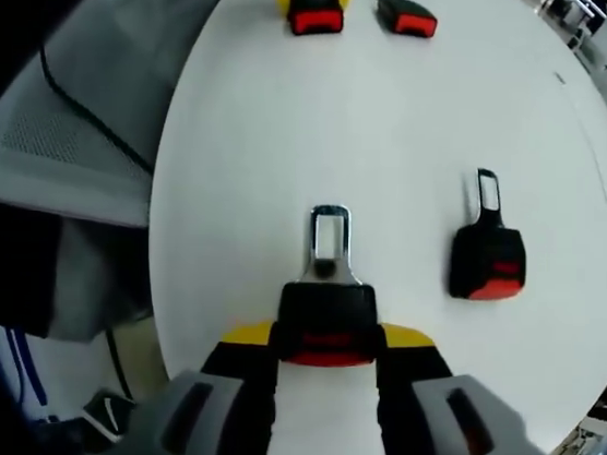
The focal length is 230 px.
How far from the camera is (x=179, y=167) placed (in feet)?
0.498

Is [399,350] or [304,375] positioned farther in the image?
[304,375]

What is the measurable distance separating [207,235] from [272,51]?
6.68 inches

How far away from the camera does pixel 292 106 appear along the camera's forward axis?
0.498 ft

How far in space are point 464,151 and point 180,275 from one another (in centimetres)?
22.2

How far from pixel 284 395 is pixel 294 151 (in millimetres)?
160

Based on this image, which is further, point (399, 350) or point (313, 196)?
point (313, 196)

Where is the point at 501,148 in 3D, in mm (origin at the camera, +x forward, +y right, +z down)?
(133, 165, -67)

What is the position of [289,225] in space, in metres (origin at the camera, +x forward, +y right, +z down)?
(0.137, -0.008, -0.001)

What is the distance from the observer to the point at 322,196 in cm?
13.9

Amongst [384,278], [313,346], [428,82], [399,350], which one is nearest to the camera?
[399,350]

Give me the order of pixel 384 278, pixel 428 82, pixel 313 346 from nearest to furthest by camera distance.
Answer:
pixel 313 346, pixel 384 278, pixel 428 82

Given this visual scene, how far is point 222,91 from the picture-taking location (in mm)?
161

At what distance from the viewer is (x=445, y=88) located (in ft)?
0.478

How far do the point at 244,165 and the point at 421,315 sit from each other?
15.0cm

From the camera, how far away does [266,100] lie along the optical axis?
155 mm

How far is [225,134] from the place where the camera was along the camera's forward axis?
0.152 m

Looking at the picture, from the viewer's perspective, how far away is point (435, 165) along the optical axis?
0.445 ft

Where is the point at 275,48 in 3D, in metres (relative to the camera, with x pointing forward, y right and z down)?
(0.166, -0.029, -0.165)

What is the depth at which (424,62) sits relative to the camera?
0.499ft

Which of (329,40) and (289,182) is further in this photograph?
(329,40)

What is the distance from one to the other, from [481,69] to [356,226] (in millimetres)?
235

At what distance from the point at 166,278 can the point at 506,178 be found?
26.8 centimetres
